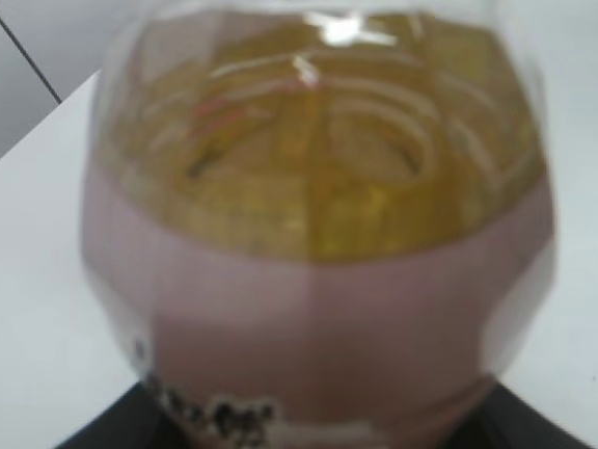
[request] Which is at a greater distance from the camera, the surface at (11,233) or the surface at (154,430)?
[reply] the surface at (11,233)
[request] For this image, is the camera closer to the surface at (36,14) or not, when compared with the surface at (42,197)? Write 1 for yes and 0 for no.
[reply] 0
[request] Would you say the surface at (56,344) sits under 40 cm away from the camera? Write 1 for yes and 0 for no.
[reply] 1
